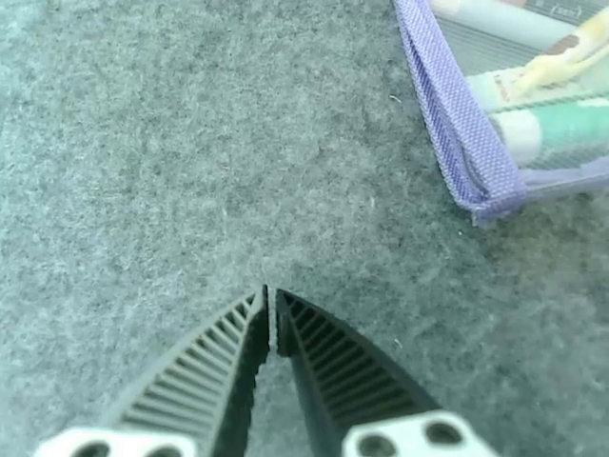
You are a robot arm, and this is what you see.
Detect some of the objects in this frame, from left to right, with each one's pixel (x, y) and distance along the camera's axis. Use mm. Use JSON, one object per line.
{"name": "purple mesh pouch", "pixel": [492, 160], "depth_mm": 129}
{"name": "white green tube", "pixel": [566, 135], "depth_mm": 143}

